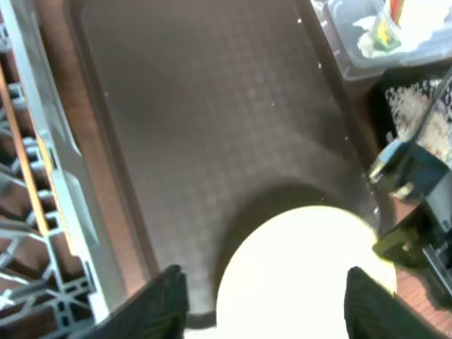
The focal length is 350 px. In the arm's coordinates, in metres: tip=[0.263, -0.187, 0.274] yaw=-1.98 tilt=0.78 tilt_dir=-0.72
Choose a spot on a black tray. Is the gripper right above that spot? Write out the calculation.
Black tray: at (238, 145)
Spot straight below the gripper: (178, 266)
Gap right in the picture: about 0.059 m
Gap up in the picture: about 0.136 m
Picture right, in the arm's axes = (cos(yaw), sin(yaw)) = (cos(-1.98), sin(-1.98)) = (-0.398, -0.917)
Picture up, in the arm's axes = (-sin(yaw), cos(yaw)) = (0.917, -0.398)
Move = gap right * picture right + gap up * picture up = 0.059 * (-0.398, -0.917) + 0.136 * (0.917, -0.398) = (0.101, -0.108) m
Goal = tip + move = (0.263, -0.187) + (0.101, -0.108) = (0.364, -0.295) m
Distance to move = sqrt(0.101^2 + (-0.108)^2) = 0.148 m
Lined up (within 0.02 m)? 0.148 >= 0.02, so no
